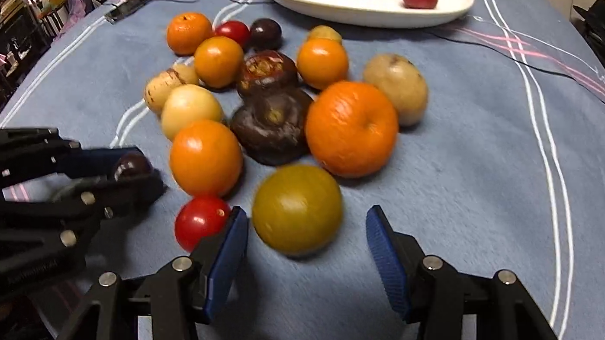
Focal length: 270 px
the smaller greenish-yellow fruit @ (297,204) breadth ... 3.6 cm.
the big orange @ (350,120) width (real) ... 4.2 cm.
